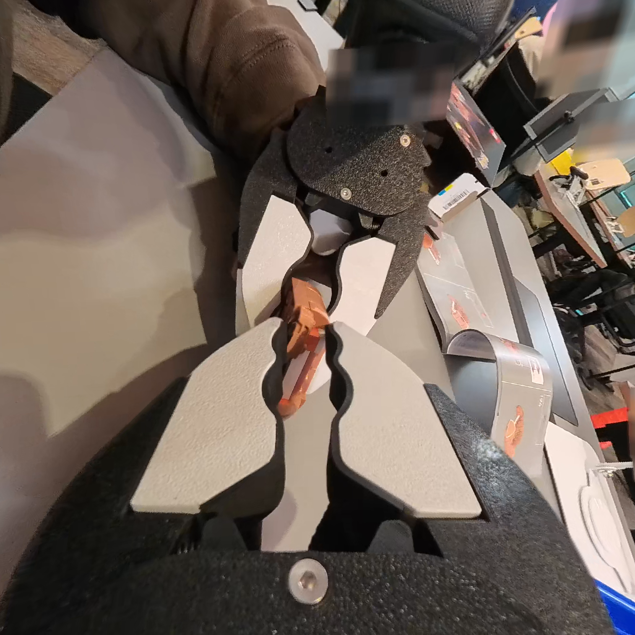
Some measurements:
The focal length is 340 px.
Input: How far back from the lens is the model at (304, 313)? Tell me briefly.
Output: Depth: 14.3 cm.
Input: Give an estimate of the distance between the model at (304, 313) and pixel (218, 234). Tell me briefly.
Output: They're about 13.5 cm apart.
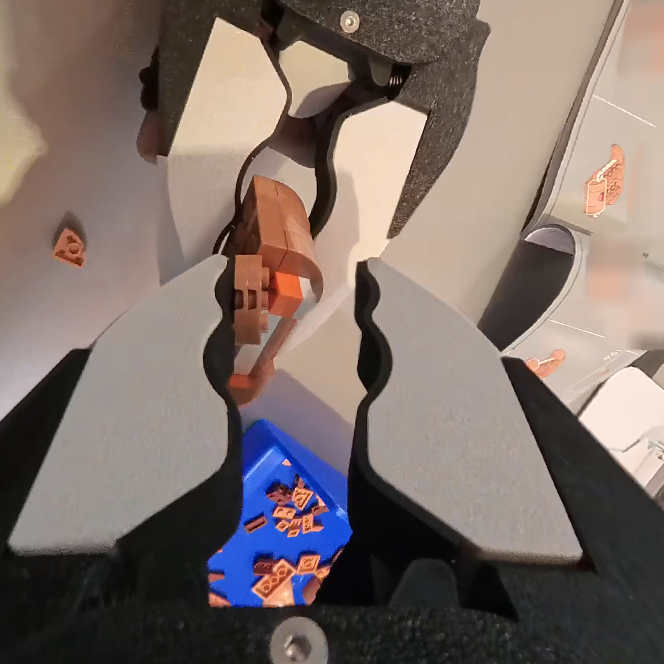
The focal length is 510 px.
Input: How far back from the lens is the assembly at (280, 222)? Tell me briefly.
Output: Depth: 13.4 cm.
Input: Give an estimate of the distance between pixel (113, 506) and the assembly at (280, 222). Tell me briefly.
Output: They're about 8.7 cm apart.
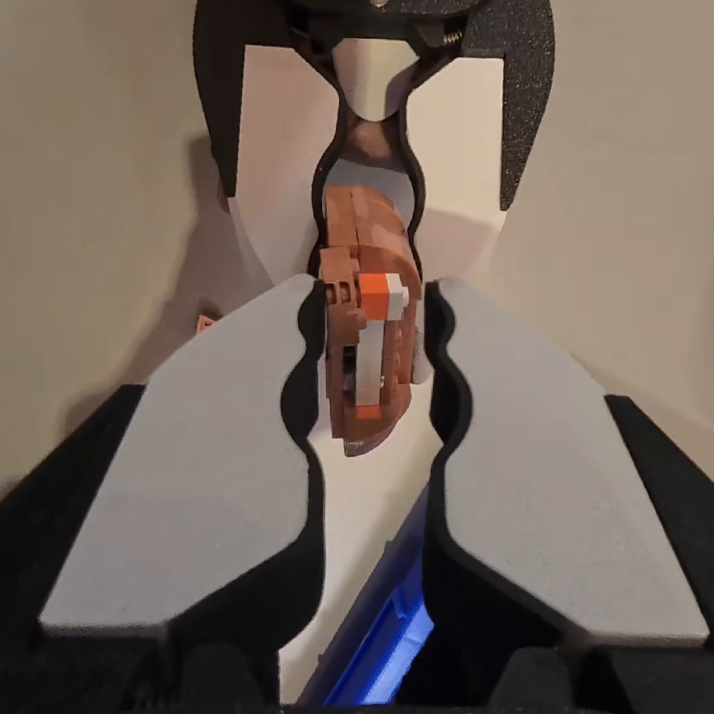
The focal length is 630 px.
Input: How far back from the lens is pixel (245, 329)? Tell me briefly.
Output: Depth: 10.9 cm.
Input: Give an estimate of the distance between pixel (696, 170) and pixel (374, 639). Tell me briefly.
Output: They're about 28.2 cm apart.
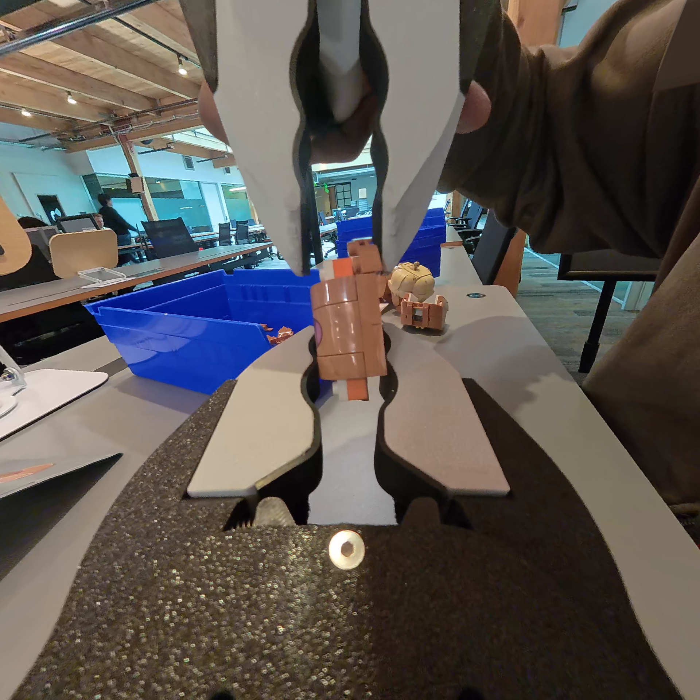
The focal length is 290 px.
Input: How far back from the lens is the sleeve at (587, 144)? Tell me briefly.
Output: Depth: 24.1 cm.
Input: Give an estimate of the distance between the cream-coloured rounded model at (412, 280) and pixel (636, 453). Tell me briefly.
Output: They're about 34.8 cm apart.
